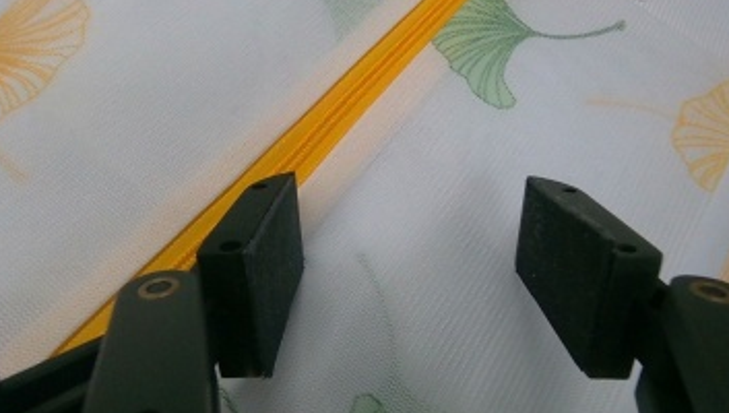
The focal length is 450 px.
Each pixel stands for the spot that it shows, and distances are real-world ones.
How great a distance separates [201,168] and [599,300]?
9.3 centimetres

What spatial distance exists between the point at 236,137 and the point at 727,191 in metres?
0.137

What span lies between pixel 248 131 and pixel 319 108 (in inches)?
0.77

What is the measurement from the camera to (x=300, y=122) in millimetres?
120

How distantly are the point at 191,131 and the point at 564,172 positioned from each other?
10.0 centimetres

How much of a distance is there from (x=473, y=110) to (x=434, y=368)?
0.070 meters

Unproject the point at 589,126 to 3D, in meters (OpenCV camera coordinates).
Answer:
(0.065, -0.023, 0.127)

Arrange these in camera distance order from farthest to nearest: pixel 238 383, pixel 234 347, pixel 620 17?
pixel 620 17 → pixel 238 383 → pixel 234 347

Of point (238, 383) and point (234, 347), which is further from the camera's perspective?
point (238, 383)

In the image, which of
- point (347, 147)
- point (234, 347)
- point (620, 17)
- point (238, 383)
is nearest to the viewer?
point (234, 347)

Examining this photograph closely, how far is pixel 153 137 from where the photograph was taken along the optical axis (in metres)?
0.115

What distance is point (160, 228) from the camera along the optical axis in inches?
4.19

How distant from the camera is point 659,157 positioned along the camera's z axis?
0.409 feet

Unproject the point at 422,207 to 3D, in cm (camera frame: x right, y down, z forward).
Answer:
(1.5, 0.0, 11.4)

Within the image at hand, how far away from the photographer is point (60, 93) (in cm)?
11.8

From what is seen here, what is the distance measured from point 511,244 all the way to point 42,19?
0.457 ft

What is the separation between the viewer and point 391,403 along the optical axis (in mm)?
96

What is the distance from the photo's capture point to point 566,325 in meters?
0.079

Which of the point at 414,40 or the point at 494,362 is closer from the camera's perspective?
the point at 494,362

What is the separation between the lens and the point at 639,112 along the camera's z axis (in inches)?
5.11

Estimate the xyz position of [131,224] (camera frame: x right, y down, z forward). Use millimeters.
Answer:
(-55, 4, 106)

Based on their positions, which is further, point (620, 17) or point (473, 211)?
point (620, 17)

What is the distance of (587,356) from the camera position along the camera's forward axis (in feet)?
0.240
